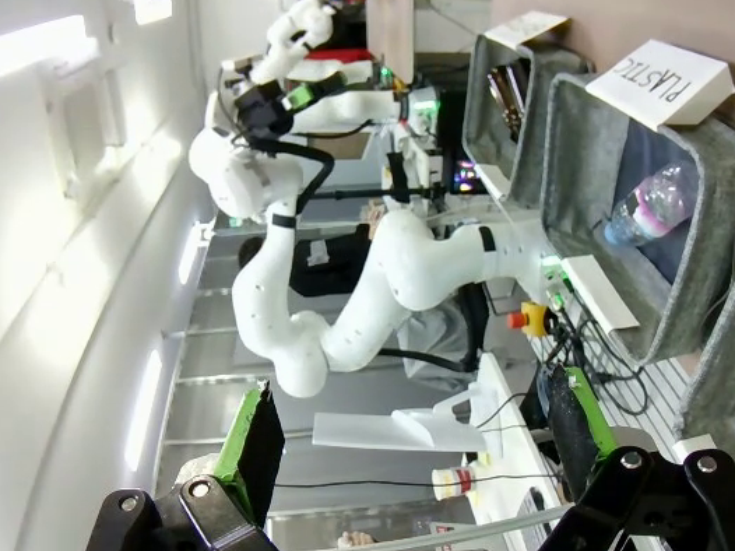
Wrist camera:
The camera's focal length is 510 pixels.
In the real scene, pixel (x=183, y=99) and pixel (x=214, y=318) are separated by two hundred six centimetres, point to point.
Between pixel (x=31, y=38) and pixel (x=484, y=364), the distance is two hundred forty-five centimetres.
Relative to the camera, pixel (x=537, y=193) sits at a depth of sixty-eight centimetres.
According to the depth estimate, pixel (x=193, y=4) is four hundred forty-four centimetres from the camera.
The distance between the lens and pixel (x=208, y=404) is three hundred forty-seven centimetres.
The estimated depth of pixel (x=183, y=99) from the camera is four hundred forty centimetres.
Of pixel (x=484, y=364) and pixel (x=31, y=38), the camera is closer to pixel (x=484, y=364).
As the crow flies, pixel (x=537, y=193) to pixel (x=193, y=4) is five hundred centimetres.
